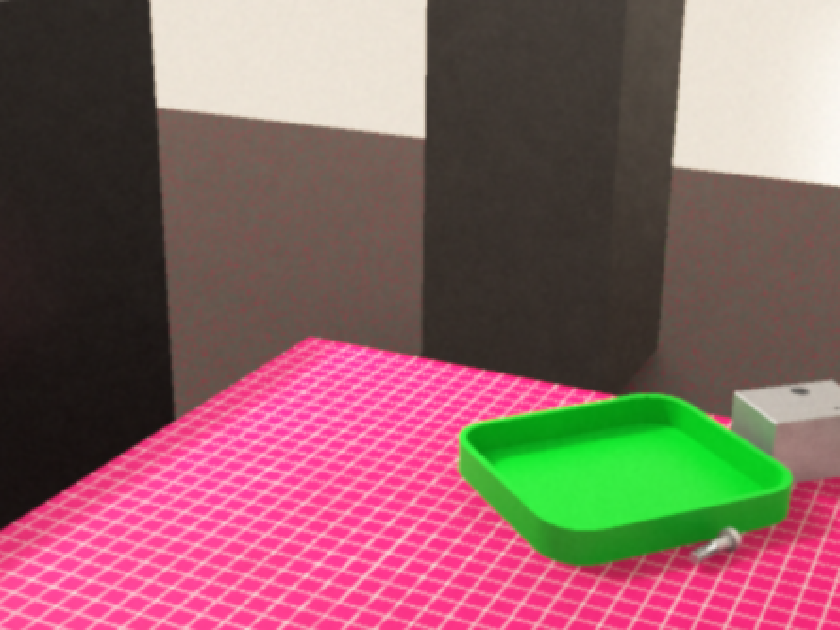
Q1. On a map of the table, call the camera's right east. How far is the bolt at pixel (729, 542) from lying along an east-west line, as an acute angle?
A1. 40°

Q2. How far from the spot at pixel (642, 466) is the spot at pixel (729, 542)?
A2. 124mm

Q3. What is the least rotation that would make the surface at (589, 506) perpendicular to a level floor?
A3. 90°

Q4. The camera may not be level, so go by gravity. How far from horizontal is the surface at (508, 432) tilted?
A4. 90°

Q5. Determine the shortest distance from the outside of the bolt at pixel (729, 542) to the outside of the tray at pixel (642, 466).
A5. 7mm

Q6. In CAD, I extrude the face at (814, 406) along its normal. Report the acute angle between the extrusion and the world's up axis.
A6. 0°

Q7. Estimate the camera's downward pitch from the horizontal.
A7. 20°

